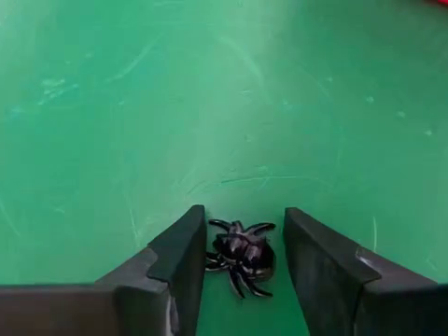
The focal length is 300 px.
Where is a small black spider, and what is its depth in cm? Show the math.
Position in the image: (241, 257)
Edges: (238, 295), (242, 225)
Span in pixels = √((242 − 238)² + (295 − 225)²) = 70 px
Actual span ≈ 2.4 cm
Distance from the camera = focal length × actual span / span in pixels = 300 × 2.4 / 70 = 10.3 cm
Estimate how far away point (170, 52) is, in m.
0.123
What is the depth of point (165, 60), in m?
0.123
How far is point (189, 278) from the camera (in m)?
0.075
